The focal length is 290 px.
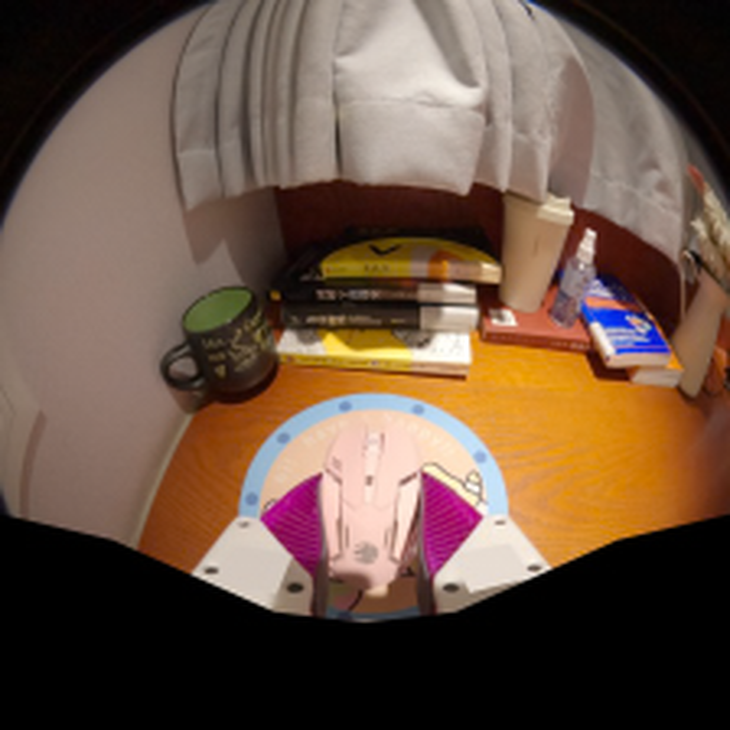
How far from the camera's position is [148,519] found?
18.3 centimetres

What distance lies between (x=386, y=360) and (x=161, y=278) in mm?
248

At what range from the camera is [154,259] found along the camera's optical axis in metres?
0.202

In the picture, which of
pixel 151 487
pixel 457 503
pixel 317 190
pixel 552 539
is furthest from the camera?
pixel 317 190

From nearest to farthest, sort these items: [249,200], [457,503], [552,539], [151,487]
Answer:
[457,503]
[552,539]
[151,487]
[249,200]

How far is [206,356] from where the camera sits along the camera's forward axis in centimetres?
23.8

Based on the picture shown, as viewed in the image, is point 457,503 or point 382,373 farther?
point 382,373

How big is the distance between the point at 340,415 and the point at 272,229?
0.324m

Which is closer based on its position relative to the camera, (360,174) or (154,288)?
(360,174)

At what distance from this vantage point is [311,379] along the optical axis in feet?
1.004

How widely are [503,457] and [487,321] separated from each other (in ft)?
0.561

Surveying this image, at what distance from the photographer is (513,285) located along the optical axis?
0.316 meters

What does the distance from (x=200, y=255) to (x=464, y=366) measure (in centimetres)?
31.4

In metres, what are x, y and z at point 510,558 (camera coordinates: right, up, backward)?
(0.047, -0.063, -0.067)

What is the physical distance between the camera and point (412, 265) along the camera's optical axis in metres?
0.293

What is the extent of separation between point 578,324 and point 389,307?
0.873ft

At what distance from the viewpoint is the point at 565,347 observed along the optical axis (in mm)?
300

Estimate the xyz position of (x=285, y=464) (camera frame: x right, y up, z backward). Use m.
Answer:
(-0.071, -0.088, -0.234)

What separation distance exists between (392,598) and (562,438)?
8.32 inches

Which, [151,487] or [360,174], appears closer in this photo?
[360,174]

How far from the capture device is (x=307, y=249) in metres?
0.409

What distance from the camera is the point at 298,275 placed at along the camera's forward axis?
0.333 metres

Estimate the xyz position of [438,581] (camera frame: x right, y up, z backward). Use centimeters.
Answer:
(2.1, -6.4, -6.3)
